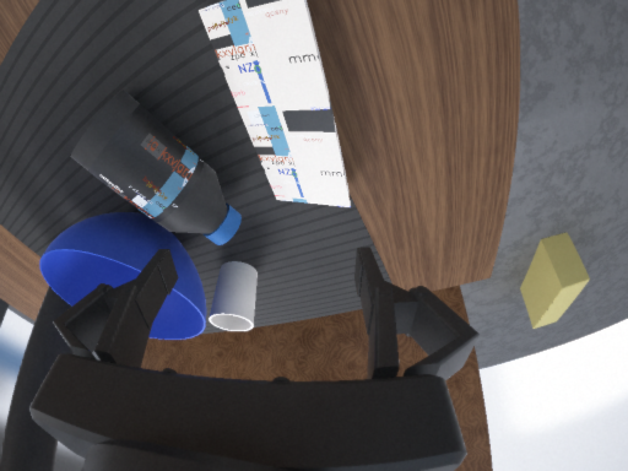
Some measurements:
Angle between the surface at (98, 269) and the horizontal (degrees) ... 54
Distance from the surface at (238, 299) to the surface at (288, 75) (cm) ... 21.0
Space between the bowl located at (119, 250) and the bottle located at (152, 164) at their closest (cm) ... 1.7
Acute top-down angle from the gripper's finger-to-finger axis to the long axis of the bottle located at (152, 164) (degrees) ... 56
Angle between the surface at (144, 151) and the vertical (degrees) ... 33
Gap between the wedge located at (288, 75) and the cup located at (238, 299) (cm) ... 10.1
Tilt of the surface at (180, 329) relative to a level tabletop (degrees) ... 81
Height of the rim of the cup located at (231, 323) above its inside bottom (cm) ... 5.5
